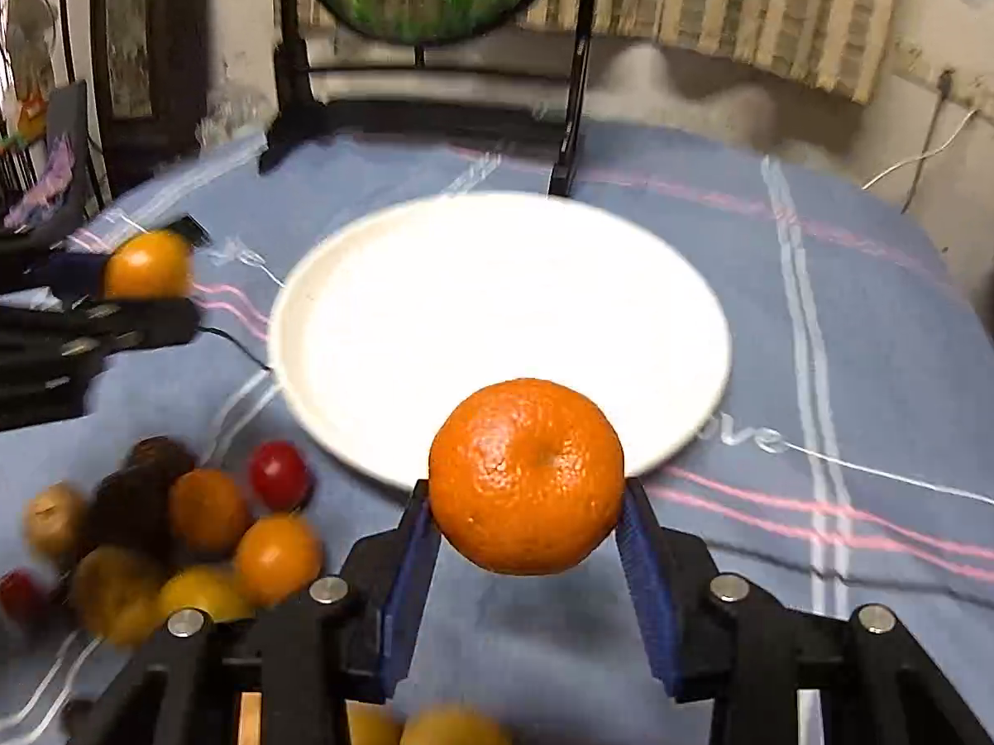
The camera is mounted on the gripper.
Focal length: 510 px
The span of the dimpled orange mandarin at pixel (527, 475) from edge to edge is 43 millimetres.
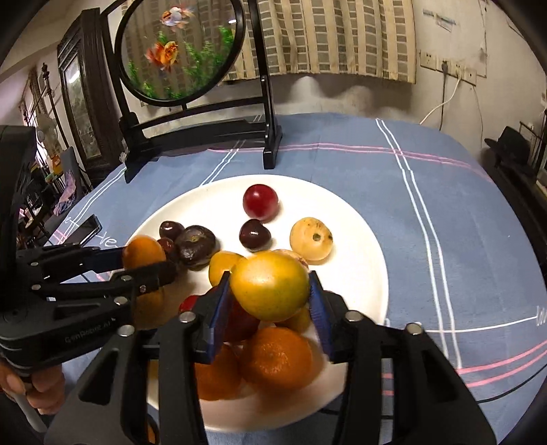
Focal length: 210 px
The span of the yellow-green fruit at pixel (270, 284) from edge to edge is 39 millimetres.
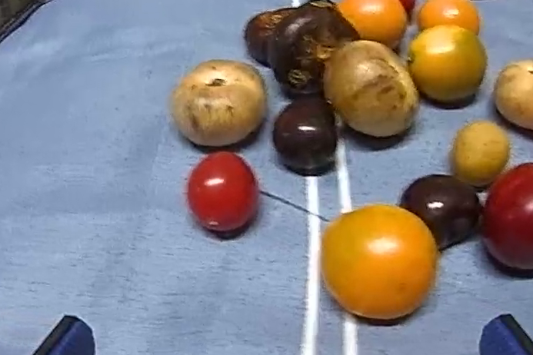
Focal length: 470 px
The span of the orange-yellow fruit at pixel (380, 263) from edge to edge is 37 millimetres.
